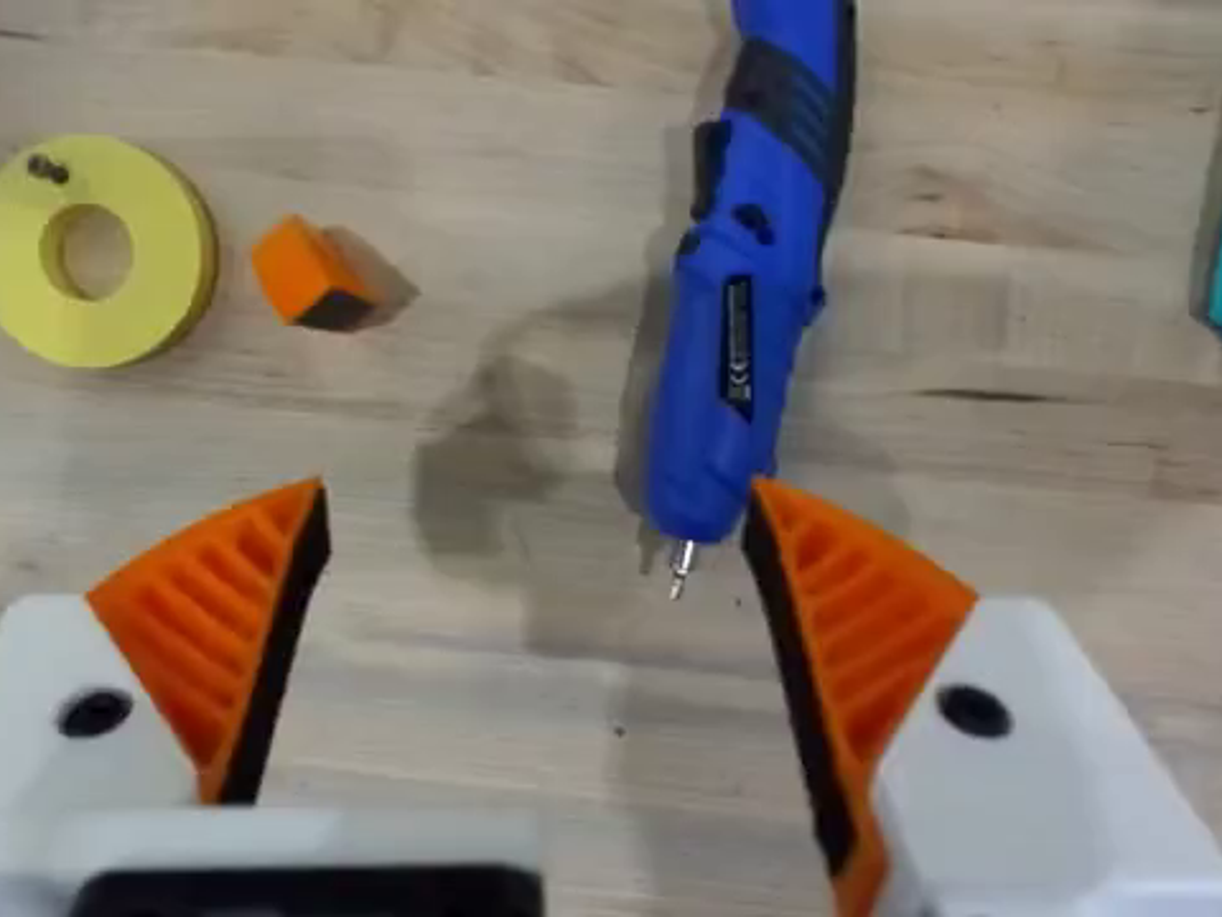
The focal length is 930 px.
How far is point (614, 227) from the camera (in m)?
0.37
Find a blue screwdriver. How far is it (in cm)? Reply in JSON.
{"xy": [770, 151], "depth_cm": 32.8}
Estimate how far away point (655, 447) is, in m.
0.34
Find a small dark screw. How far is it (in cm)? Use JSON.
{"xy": [47, 169], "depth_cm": 35.2}
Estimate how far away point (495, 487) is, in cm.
37.8
